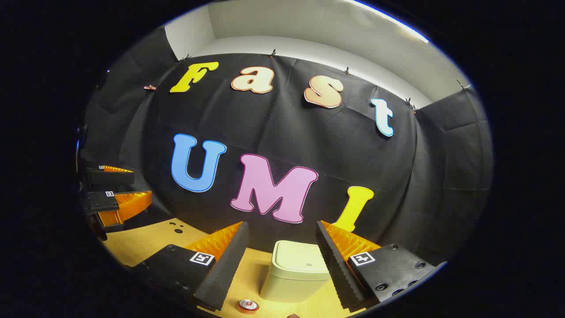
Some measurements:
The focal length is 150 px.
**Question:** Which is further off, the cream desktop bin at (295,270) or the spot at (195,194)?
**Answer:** spot at (195,194)

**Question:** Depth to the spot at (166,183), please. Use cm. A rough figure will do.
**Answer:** 59

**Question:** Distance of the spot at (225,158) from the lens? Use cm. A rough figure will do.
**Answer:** 60

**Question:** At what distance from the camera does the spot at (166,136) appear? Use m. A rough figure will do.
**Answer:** 0.57

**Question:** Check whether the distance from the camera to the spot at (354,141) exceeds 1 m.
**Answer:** No.

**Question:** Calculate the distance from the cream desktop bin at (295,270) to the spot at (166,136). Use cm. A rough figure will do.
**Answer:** 87

